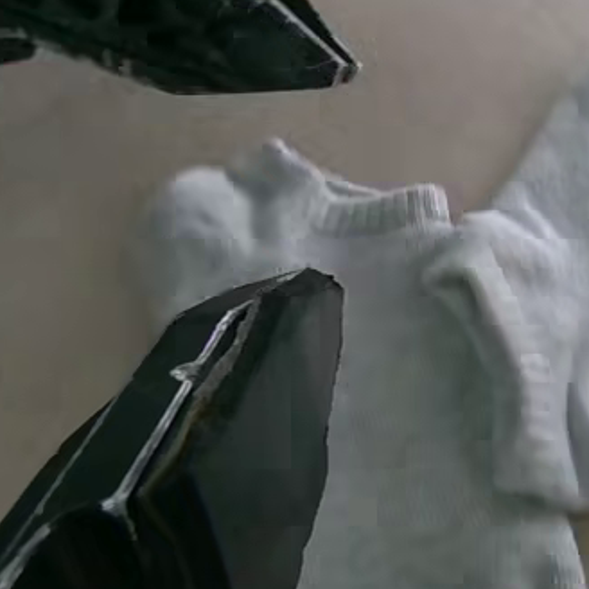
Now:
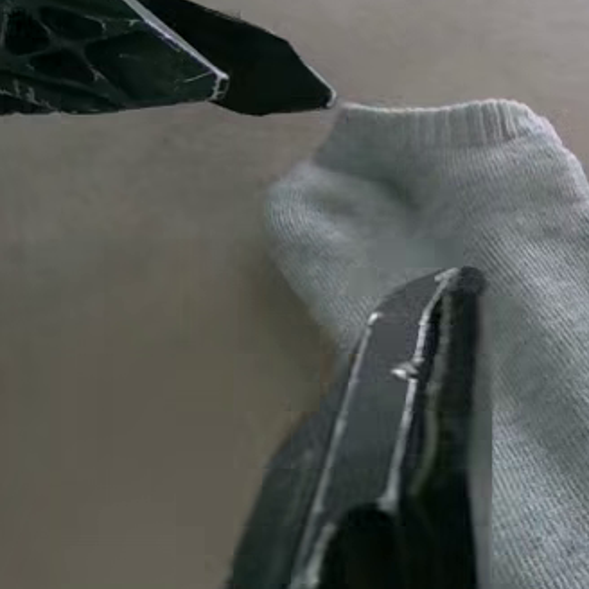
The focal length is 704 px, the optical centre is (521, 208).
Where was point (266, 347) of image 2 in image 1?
hidden
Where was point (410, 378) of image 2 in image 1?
on the gripper
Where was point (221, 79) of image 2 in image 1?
moved
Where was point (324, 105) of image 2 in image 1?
moved
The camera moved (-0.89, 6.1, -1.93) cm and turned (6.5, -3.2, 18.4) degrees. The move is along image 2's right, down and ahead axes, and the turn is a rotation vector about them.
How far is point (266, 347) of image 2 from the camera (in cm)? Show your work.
Match in image 1: hidden, so can't triangulate
Depth ≈ 17.7 cm
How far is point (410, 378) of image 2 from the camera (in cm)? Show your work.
Match in image 1: it moves with the camera, so can't triangulate
Depth ≈ 6.8 cm
